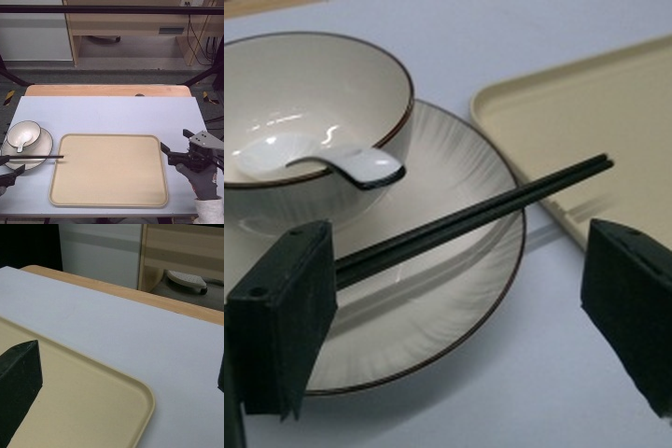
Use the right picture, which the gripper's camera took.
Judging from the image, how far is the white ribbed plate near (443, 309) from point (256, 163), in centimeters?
11.8cm
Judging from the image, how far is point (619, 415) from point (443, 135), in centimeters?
16.5cm
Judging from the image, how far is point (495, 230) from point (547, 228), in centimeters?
3.9cm
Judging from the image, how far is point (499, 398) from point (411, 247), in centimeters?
7.2cm
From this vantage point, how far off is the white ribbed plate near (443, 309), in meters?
0.181m
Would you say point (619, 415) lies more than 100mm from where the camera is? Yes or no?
yes
